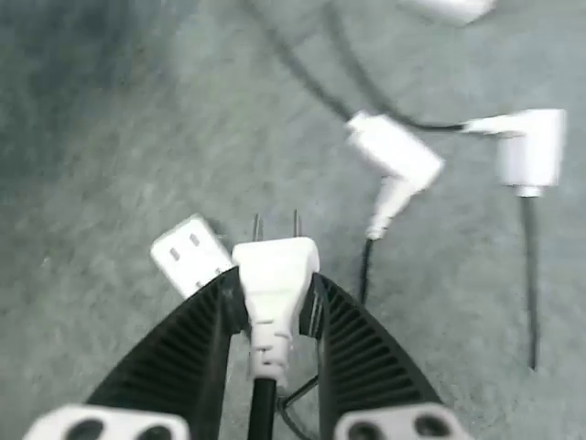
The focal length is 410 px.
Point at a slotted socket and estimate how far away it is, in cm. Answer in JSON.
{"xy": [190, 250], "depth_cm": 22.2}
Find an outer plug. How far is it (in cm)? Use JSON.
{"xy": [531, 148], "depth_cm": 26.7}
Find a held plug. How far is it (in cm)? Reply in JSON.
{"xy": [276, 266], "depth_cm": 13.0}
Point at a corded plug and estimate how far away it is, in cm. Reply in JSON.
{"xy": [396, 156], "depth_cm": 23.3}
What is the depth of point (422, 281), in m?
0.266
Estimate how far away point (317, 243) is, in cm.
24.5
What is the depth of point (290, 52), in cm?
23.6
